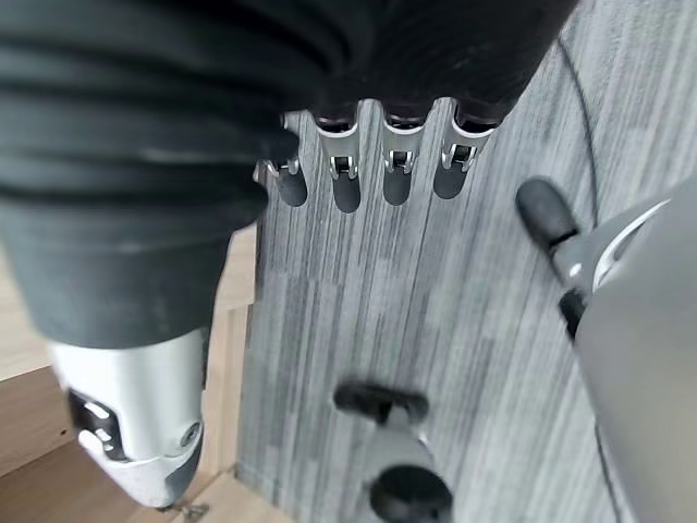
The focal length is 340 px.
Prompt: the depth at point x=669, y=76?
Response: 45.6 centimeters

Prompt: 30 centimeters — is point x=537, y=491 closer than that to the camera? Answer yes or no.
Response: no

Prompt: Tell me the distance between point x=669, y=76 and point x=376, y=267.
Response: 49.2 centimeters

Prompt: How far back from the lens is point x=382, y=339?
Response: 65.8 centimeters

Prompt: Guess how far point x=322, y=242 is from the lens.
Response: 65.7 centimeters

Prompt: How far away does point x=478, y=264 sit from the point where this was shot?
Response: 58.0 centimeters

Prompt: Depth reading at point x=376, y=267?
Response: 63.4 centimeters

